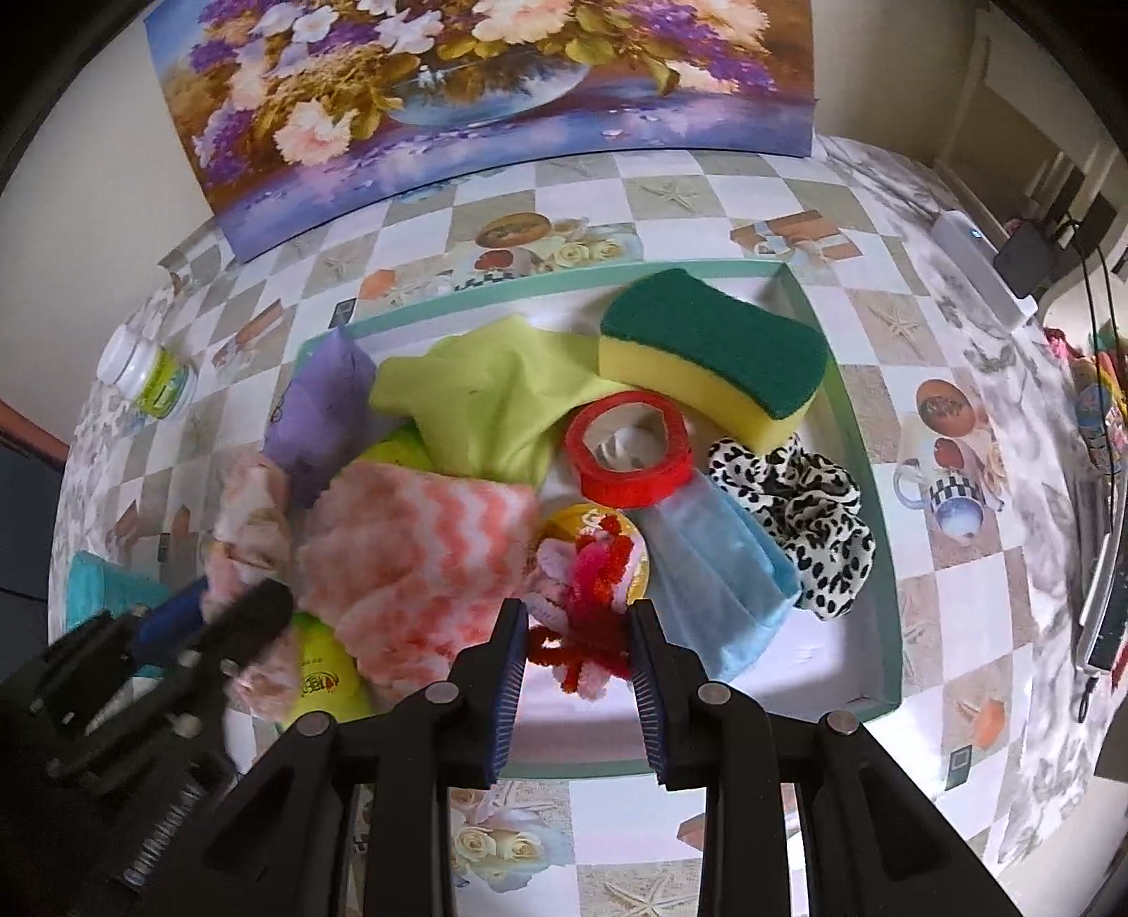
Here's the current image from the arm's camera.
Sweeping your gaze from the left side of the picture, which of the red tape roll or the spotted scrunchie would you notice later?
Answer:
the spotted scrunchie
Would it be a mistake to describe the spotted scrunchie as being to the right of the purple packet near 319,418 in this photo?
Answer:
no
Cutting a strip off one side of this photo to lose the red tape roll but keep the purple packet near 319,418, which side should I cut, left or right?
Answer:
right
